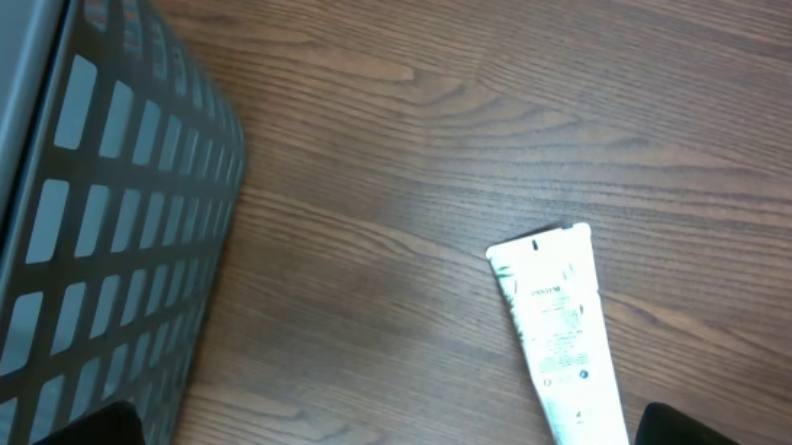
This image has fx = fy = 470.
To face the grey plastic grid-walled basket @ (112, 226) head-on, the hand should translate 102 mm left and 6 mm up.
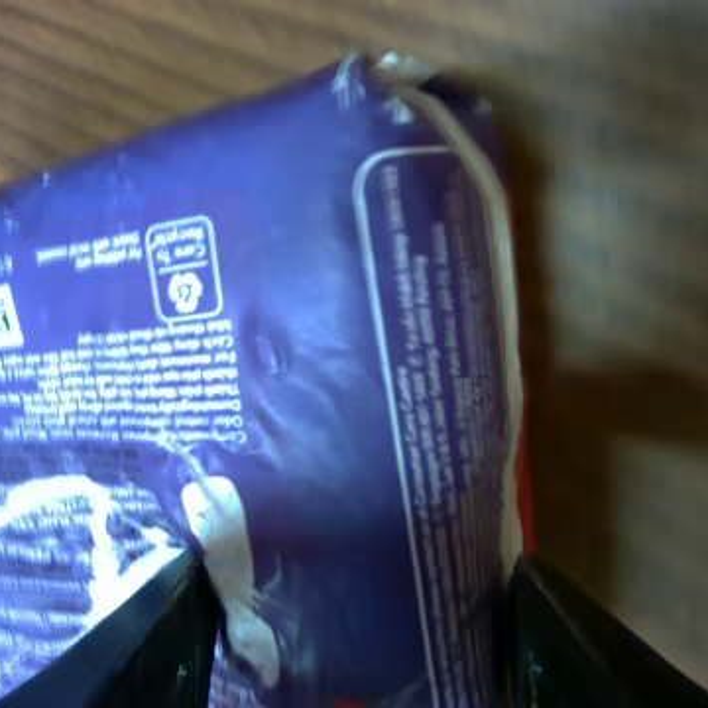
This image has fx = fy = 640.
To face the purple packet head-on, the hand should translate 26 mm left and 35 mm up.
